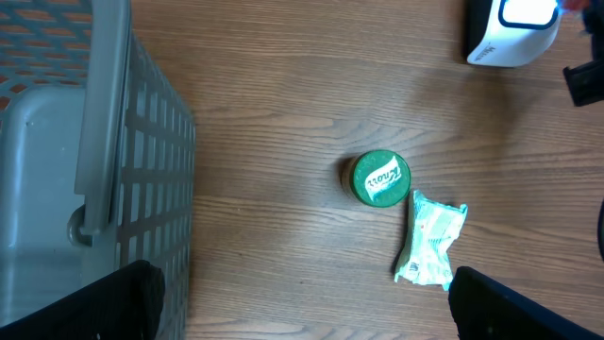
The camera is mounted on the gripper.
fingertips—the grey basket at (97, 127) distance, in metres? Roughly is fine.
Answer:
~0.12 metres
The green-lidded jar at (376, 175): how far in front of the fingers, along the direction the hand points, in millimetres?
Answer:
~229 millimetres
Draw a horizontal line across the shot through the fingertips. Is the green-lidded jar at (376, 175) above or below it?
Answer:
Above
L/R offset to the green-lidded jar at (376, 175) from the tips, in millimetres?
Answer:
Right by 80 millimetres
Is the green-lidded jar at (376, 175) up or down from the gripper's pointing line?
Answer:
Down
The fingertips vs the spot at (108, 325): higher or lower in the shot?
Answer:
Higher
